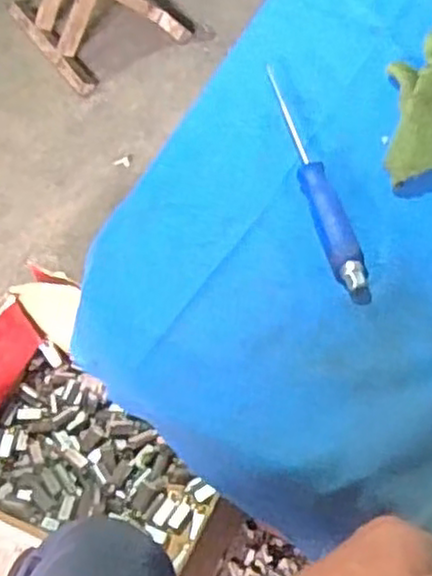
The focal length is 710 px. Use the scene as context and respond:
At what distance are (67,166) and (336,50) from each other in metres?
0.90

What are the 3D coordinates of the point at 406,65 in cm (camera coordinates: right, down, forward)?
(13.5, -15.8, 49.3)

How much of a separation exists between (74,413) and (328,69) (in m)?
0.69

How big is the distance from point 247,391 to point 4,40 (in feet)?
4.65

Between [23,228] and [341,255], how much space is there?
935 mm

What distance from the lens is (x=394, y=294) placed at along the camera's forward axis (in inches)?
15.90

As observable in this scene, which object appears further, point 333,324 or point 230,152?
point 230,152

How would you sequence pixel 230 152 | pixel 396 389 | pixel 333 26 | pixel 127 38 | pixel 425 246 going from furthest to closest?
1. pixel 127 38
2. pixel 333 26
3. pixel 230 152
4. pixel 425 246
5. pixel 396 389

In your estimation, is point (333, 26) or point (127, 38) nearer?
point (333, 26)

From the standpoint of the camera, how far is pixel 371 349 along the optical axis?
15.30 inches

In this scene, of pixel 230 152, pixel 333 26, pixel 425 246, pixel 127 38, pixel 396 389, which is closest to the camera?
pixel 396 389

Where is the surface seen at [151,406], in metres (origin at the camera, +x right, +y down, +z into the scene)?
(-0.035, 0.064, 0.390)

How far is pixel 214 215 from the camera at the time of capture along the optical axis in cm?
44.6

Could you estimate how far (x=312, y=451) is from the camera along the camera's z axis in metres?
0.36

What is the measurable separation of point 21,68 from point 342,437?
1285 mm

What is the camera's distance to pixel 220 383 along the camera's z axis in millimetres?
391

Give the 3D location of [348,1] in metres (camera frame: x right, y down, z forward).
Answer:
(0.102, -0.221, 0.536)

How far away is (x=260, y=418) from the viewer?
37.7 cm

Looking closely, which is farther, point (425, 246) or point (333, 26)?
point (333, 26)

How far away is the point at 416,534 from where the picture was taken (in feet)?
1.07

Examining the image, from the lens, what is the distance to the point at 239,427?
1.235 ft

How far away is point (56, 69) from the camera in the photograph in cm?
145.7

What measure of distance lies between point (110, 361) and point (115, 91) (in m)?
1.08
